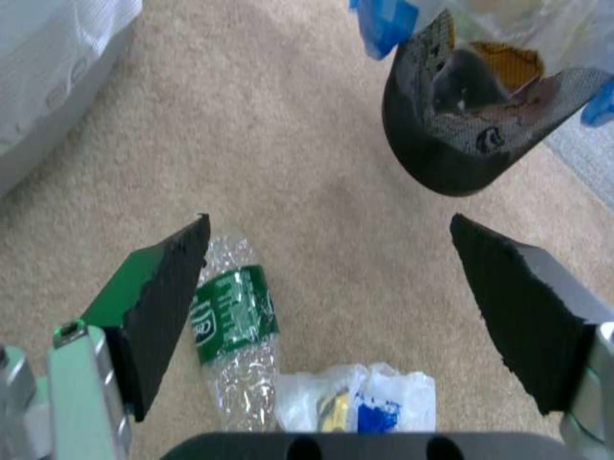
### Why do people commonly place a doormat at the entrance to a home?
A doormat allows people to wipe dirt and moisture from their shoes before they enter.

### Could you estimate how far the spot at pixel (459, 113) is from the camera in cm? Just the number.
33

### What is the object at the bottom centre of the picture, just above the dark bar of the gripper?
It is a crumpled, mostly white plastic wrapper with blue and yellow markings.

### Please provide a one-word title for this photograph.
Gripper

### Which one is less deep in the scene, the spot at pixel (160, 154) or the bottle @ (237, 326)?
bottle @ (237, 326)

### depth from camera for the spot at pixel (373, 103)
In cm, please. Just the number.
54

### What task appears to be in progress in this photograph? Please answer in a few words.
Picking up discarded items

